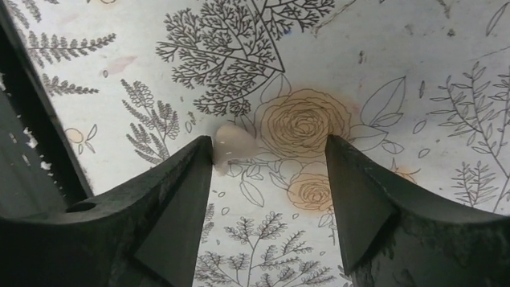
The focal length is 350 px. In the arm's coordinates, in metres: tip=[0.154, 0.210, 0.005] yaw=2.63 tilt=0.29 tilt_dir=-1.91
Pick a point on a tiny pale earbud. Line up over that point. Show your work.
Tiny pale earbud: at (232, 144)
Going straight down, the gripper lands at: (269, 138)
Gap right in the picture: about -0.016 m
Gap up in the picture: about -0.004 m
Picture right, in the arm's axes = (cos(yaw), sin(yaw)) = (cos(2.63), sin(2.63)) = (-0.872, 0.490)
Picture up, in the arm's axes = (-sin(yaw), cos(yaw)) = (-0.490, -0.872)
Move = gap right * picture right + gap up * picture up = -0.016 * (-0.872, 0.490) + (-0.004) * (-0.490, -0.872) = (0.016, -0.004) m
Target = tip + move = (0.154, 0.210) + (0.016, -0.004) = (0.170, 0.206) m
Distance to move = sqrt(0.016^2 + (-0.004)^2) = 0.016 m
Already lined up (within 0.02 m)? 0.016 < 0.02, so yes
